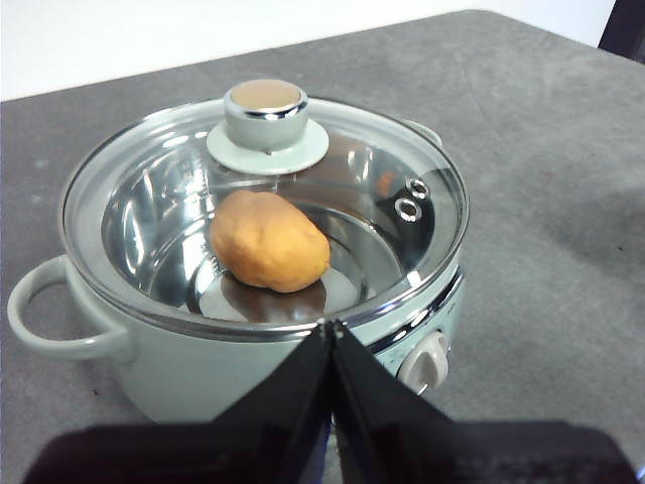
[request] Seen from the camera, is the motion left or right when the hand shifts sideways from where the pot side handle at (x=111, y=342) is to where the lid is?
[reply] Right
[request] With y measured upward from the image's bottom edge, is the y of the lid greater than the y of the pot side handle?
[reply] Yes
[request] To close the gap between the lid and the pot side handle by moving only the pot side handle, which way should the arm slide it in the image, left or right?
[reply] Right
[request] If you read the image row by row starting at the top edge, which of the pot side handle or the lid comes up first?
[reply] The lid
